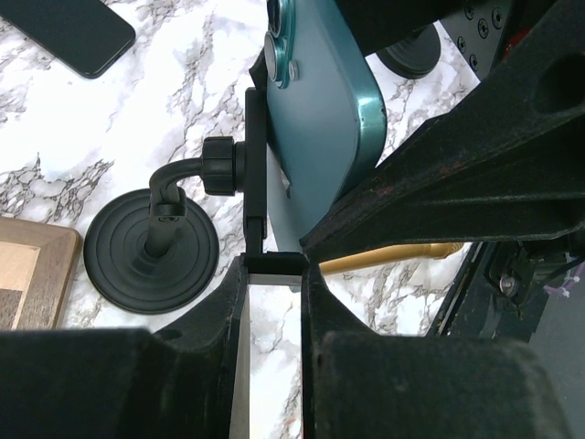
Input: Can you tell how far the stand @ (151, 251) is from the camera?
Output: 30.0 cm
Input: Can you tell how far the phone @ (321, 119) is from the camera?
Output: 9.6 cm
Input: Can you tell how far the surface at (33, 93) is from the camera?
Output: 31.1 cm
Input: Can you tell how far the surface at (263, 61) is from the camera?
Output: 13.7 cm
Input: Can you tell how far the surface at (324, 311) is from the camera?
Output: 9.0 cm
